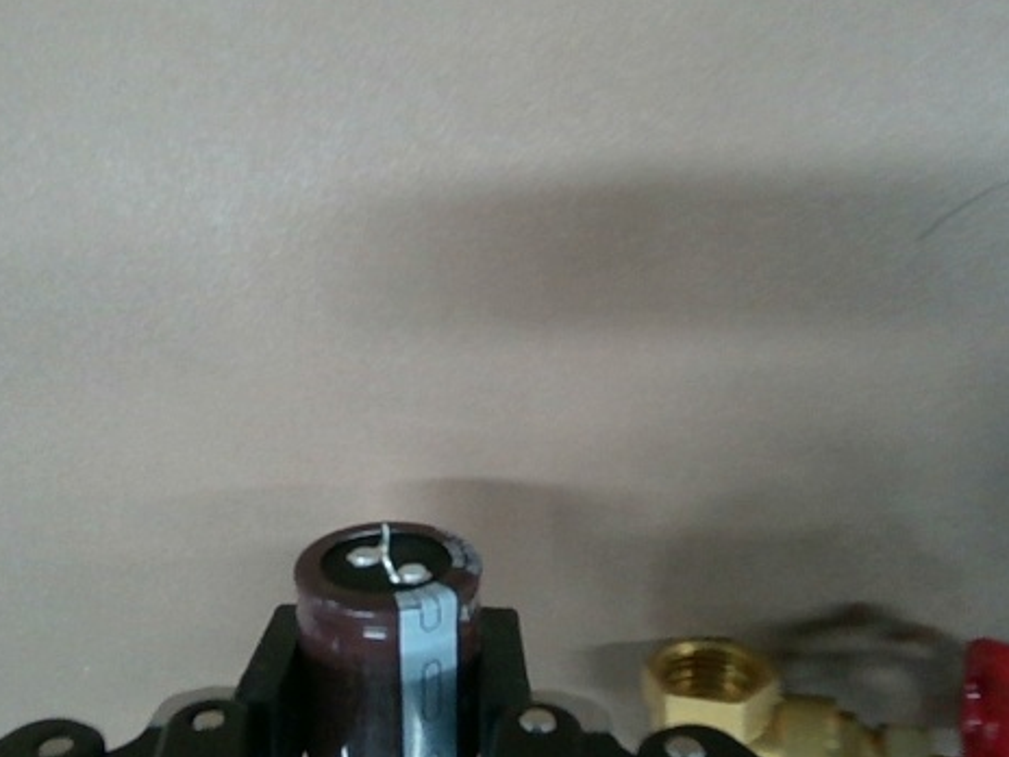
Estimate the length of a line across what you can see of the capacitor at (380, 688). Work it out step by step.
Physical span ≈ 2.5 cm
Edges: (309, 688), (466, 688)
Apparent span = 466 - 309 = 157 px
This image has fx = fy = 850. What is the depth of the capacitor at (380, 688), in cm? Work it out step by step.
Distance from the camera = focal length * physical span / apparent span = 850 * 2.5 / 157 = 13.5 cm
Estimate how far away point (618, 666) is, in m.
0.19
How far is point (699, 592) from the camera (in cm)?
18.2
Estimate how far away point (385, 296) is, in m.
0.18
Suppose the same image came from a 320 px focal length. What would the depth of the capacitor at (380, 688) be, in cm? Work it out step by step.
Distance from the camera = focal length * physical span / apparent span = 320 * 2.5 / 157 = 5.1 cm
